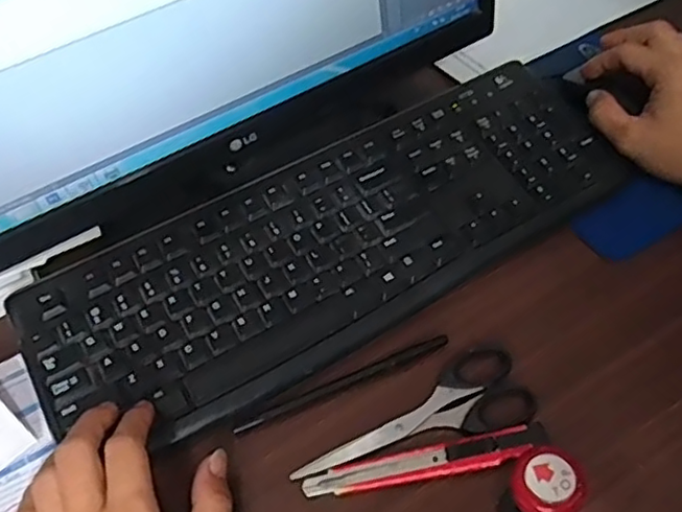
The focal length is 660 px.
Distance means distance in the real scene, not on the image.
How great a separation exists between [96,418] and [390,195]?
24.6 centimetres

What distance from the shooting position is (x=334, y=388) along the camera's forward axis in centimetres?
42.8

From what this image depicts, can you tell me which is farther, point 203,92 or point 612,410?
point 203,92

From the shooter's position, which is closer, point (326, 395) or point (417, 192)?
point (326, 395)

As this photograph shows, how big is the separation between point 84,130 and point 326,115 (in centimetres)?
18.7

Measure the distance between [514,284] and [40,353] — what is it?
0.319 metres

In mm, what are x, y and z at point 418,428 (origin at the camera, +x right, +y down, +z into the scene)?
(48, 107, 408)

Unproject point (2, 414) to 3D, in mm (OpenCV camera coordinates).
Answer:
(-209, 98, 420)

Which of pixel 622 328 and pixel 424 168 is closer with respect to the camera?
pixel 622 328

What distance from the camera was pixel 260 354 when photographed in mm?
437

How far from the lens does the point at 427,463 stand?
391mm

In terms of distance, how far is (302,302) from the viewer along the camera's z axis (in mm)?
451

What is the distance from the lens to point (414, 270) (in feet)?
1.511

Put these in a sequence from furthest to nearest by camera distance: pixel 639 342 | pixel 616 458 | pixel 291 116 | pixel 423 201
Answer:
pixel 291 116 > pixel 423 201 > pixel 639 342 > pixel 616 458

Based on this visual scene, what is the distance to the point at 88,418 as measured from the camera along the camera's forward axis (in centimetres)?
38.0

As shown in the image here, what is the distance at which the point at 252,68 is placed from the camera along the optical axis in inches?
19.06

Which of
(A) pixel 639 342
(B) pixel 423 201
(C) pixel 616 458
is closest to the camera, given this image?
(C) pixel 616 458

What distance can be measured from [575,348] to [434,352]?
0.093 m

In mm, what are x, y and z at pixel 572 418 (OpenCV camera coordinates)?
(144, 101, 408)

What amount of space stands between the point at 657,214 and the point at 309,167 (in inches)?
10.22

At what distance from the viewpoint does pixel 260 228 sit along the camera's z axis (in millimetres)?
481

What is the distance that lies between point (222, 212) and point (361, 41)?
158mm

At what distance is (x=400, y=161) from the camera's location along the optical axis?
0.507m
